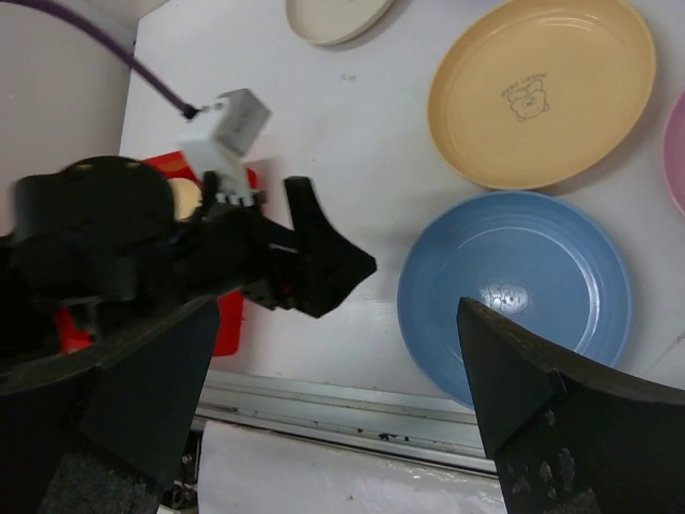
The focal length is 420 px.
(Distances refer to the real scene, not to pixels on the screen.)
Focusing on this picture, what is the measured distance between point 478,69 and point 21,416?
1.592 ft

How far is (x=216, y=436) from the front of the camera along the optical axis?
0.557 meters

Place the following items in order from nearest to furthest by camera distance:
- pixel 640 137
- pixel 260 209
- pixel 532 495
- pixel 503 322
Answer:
1. pixel 532 495
2. pixel 503 322
3. pixel 260 209
4. pixel 640 137

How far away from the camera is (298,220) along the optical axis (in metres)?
0.287

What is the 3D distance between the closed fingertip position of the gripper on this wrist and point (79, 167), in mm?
149

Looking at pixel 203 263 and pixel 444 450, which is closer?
pixel 203 263

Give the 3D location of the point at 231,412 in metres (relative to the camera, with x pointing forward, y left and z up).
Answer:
(0.574, 0.166, -0.218)

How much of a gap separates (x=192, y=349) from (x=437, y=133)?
384mm

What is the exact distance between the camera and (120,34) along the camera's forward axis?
3.015 ft

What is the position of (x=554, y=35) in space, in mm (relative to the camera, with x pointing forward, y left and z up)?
(414, -202, 217)

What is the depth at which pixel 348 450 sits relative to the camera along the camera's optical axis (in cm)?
45.9

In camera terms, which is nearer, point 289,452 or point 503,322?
point 503,322

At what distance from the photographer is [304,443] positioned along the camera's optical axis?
484mm

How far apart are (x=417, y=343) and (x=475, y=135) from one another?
8.79 inches

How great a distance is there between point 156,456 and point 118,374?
0.031 m

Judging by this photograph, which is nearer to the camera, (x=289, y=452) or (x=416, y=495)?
(x=416, y=495)

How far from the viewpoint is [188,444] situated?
0.582 meters

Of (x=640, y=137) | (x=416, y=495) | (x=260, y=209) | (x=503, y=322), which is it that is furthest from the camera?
(x=416, y=495)

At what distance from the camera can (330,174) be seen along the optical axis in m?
0.537

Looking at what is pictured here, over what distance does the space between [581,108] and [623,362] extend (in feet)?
0.753

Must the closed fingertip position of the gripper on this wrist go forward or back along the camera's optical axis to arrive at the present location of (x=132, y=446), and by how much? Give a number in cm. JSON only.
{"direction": "back", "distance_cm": 5.6}

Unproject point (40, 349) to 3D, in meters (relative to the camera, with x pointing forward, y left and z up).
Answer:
(0.221, 0.166, -0.051)

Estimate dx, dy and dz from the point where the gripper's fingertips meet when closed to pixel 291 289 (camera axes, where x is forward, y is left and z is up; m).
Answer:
(0.166, 0.039, -0.008)

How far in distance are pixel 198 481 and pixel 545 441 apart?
60.3cm

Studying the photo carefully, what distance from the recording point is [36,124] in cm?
77.9

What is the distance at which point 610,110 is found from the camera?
14.68 inches

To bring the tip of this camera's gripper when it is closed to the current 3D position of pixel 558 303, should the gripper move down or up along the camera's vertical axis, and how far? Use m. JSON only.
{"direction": "down", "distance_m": 0.025}
